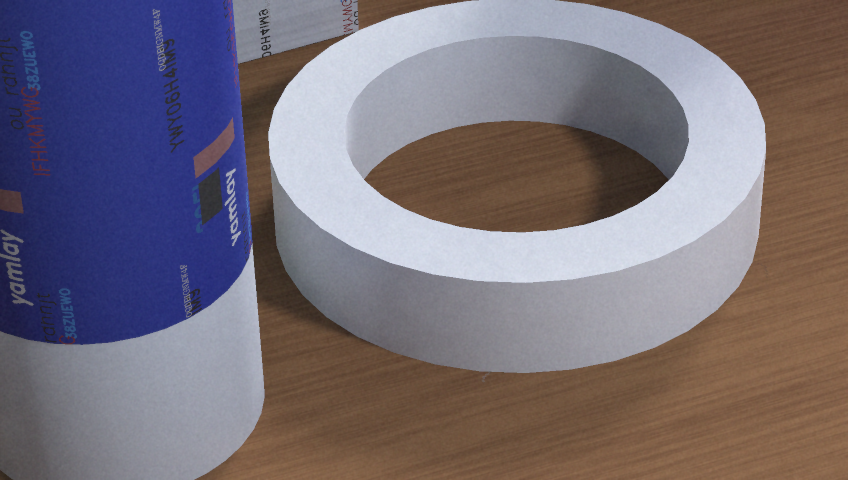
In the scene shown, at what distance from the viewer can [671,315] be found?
0.480 m

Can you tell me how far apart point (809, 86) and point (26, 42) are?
0.780 feet

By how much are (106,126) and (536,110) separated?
0.172m

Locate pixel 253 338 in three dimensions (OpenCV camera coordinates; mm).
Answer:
(-34, 20, 455)

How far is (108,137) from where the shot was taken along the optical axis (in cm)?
39.8

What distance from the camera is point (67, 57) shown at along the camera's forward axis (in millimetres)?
386

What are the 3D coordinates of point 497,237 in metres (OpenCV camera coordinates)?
(0.015, -0.001, 0.474)

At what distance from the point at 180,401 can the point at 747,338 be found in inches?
4.87

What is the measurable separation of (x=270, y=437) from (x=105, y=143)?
89 mm

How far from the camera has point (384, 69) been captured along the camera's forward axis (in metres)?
0.525

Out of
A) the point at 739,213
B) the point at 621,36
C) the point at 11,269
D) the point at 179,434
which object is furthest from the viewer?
the point at 621,36

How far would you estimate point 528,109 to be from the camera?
547 millimetres

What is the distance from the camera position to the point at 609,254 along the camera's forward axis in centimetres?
46.8

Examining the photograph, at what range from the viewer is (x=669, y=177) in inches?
20.80

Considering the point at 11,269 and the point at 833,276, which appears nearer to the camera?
the point at 11,269

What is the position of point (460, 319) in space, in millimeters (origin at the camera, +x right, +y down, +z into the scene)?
(7, 16, 470)

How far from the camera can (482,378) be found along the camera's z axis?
47.5 cm

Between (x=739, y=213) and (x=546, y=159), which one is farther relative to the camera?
(x=546, y=159)

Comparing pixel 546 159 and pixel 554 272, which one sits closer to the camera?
pixel 554 272

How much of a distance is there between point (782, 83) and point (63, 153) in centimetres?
22.3

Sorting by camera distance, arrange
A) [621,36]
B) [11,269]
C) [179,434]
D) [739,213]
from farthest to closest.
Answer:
[621,36] → [739,213] → [179,434] → [11,269]

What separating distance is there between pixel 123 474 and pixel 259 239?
0.086 metres

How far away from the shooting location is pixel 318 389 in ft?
1.553
